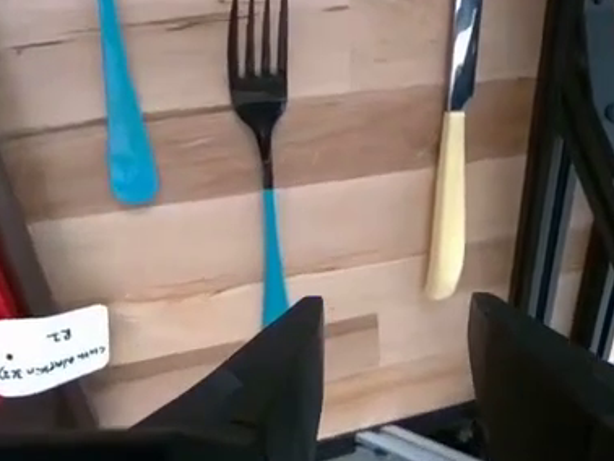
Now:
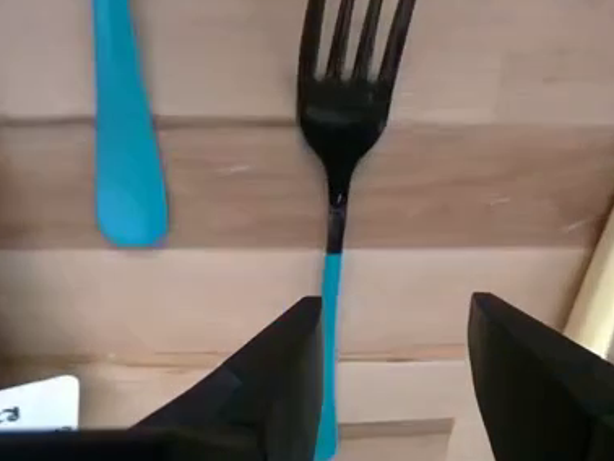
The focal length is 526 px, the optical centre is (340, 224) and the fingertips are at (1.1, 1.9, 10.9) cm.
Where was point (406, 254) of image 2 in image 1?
[317, 186]
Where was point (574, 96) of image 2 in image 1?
[396, 69]
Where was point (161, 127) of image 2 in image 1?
[148, 120]
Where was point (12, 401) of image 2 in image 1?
[66, 324]
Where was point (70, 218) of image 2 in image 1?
[93, 190]
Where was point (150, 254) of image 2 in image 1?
[148, 210]
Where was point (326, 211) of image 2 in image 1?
[260, 164]
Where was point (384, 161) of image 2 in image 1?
[290, 124]
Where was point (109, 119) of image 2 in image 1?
[115, 119]
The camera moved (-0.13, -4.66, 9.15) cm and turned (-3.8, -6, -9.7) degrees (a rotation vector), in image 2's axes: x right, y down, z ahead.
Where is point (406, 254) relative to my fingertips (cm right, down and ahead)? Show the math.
In image 1: (317, 186)
Lens distortion: small
Corrected for the turn = (317, 186) rotated by (3.8, 6, 9.7) degrees = (382, 152)
Disparity in y = 152 - 254 = -102 px
Pixels from centre = 152 - 224 = -72 px
Depth = (focal length × move down - pixels from centre × move ahead) / disparity = (526 × (-4.66) - (-72) × 9.15) / (-102) = (-2451.16 - (-658.8)) / (-102) = -1792.36 / (-102) = 17.6 cm
Right of the camera = (x - centre x) × depth / focal length = (406 - 340) × 17.6 / 526 = 2.2 cm
Down from the camera = (y - centre y) × depth / focal length = (254 - 224) × 17.6 / 526 = 1.0 cm
From the fingertips = (right, down, depth) - fingertips = (2.2, 1.0, 17.6) - (1.1, 1.9, 10.9) = (1.1, -0.9, 6.7) cm
Between the fingers? no
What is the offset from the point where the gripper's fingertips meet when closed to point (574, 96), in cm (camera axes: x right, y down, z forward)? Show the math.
In image 1: (396, 69)
Lens distortion: small
Corrected for the turn = (396, 69) rotated by (3.8, 6, 9.7) degrees = (484, 44)
Disparity in x = 484 - 574 = -90 px
Pixels from centre = 484 - 340 = 144 px
Depth = (focal length × move right - pixels from centre × move ahead) / disparity = (526 × (-0.13) - 144 × 9.15) / (-90) = (-68.38 - 1317.6) / (-90) = -1385.98 / (-90) = 15.4 cm
Right of the camera = (x - centre x) × depth / focal length = (574 - 340) × 15.4 / 526 = 6.9 cm
Down from the camera = (y - centre y) × depth / focal length = (96 - 224) × 15.4 / 526 = -3.7 cm
From the fingertips = (right, down, depth) - fingertips = (6.9, -3.7, 15.4) - (1.1, 1.9, 10.9) = (5.8, -5.6, 4.5) cm
Between the fingers? no
